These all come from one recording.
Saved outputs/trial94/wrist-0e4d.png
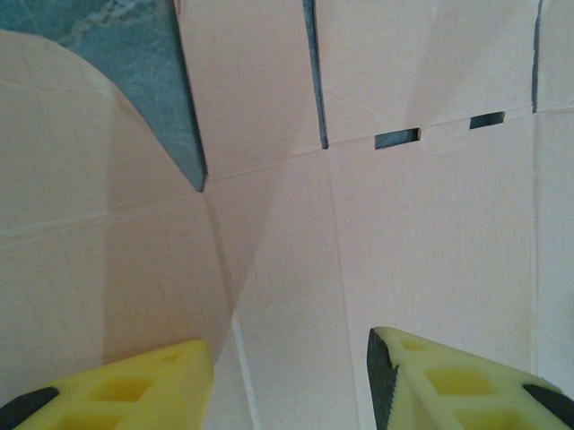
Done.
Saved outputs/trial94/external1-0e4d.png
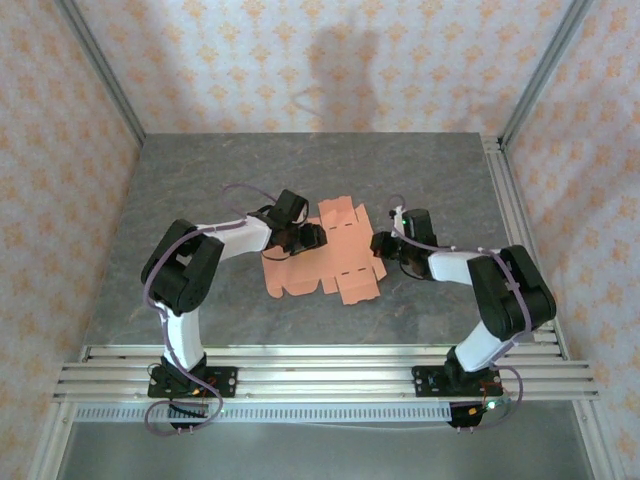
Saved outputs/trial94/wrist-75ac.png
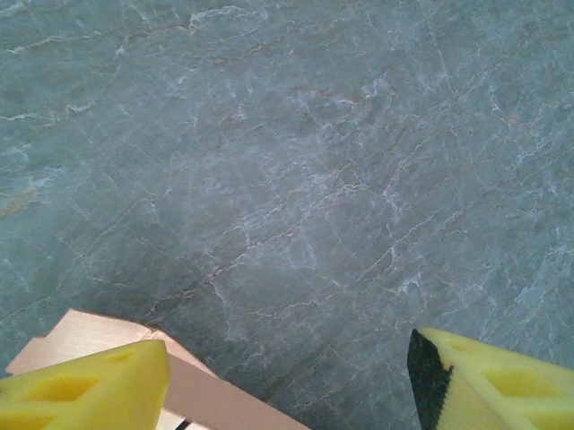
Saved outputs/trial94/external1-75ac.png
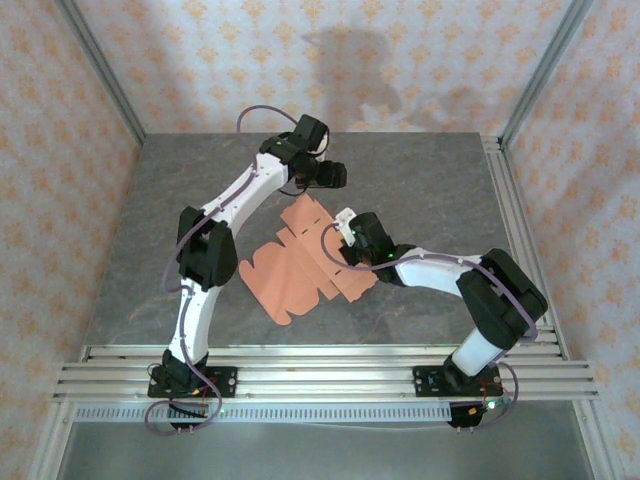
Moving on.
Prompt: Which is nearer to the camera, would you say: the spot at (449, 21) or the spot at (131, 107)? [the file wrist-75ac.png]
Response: The spot at (131, 107)

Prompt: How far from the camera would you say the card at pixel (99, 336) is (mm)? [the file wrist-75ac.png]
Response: 147 millimeters

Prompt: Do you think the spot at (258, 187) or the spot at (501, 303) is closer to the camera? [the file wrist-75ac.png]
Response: The spot at (258, 187)

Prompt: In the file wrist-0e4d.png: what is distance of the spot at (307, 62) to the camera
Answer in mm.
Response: 98 millimeters

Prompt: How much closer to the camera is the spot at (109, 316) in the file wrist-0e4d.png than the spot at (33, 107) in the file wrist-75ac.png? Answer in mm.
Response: 115 millimeters

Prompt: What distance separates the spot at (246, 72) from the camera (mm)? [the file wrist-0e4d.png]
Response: 90 millimeters

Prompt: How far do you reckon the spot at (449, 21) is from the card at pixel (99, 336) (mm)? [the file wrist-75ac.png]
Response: 348 millimeters

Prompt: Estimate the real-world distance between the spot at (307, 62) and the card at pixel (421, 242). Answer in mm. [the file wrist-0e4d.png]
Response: 80 millimeters

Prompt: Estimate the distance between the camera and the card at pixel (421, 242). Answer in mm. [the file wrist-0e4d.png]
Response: 135 millimeters

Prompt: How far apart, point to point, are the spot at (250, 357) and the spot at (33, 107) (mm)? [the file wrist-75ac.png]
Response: 200 millimeters

